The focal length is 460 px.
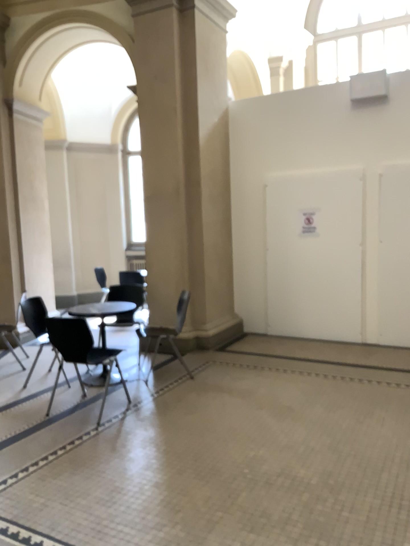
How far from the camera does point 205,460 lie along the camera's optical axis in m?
2.90

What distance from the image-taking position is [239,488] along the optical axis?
258 cm

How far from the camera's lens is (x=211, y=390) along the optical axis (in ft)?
13.6

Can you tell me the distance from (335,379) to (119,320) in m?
2.12

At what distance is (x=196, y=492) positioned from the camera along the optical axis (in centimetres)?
255

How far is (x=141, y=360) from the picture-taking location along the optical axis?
4520 mm

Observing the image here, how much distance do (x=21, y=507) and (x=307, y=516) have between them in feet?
4.90

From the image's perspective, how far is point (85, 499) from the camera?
2.52m

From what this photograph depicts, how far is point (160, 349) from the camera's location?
16.4ft

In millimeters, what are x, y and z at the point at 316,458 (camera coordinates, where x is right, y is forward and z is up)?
(686, 2877, -1167)

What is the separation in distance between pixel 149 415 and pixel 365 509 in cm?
179

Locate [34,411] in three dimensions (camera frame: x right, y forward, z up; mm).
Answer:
(-1415, 3807, -1157)

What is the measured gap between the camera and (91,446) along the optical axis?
3.16m

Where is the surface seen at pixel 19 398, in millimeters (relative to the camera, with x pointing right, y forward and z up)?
(-1660, 4109, -1135)

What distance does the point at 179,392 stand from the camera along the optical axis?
13.5ft
